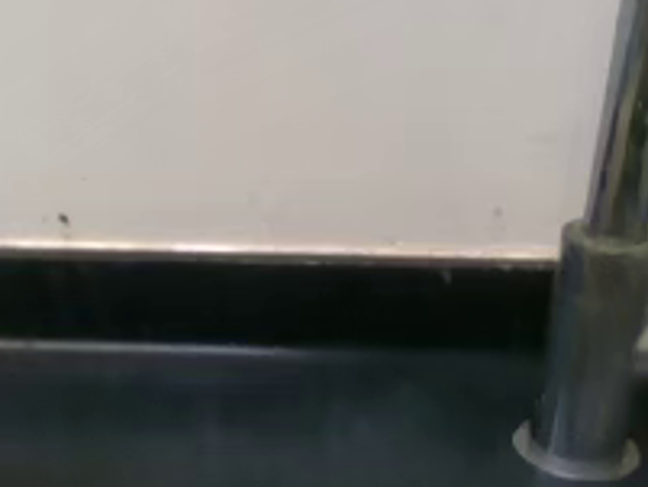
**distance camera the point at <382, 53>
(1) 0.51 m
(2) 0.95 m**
1

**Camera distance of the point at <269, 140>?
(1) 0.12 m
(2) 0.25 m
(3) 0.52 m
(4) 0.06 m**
3

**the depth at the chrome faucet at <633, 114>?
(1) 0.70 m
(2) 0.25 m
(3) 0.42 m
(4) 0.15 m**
3

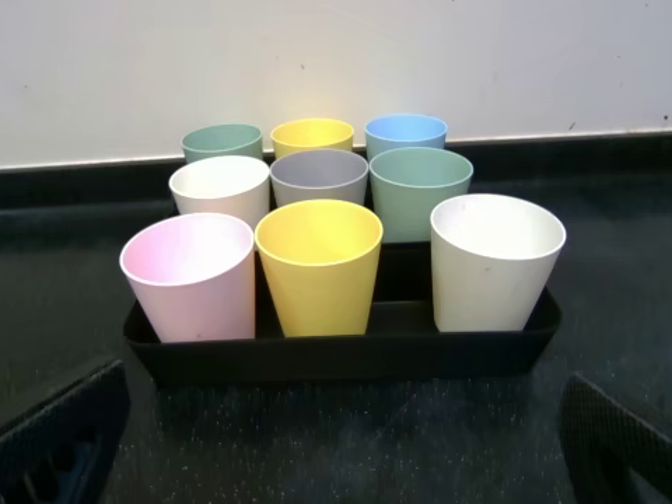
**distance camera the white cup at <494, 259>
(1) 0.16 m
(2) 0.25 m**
2

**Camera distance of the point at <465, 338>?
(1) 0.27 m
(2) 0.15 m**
1

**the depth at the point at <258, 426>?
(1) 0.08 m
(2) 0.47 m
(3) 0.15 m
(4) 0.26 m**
4

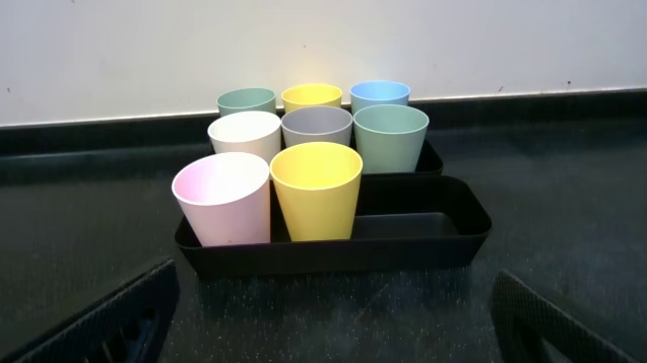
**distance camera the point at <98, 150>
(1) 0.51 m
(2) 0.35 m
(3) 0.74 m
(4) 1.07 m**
1

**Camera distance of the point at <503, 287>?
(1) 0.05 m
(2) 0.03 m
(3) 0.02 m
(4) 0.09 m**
4

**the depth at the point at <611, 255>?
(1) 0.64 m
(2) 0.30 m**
2

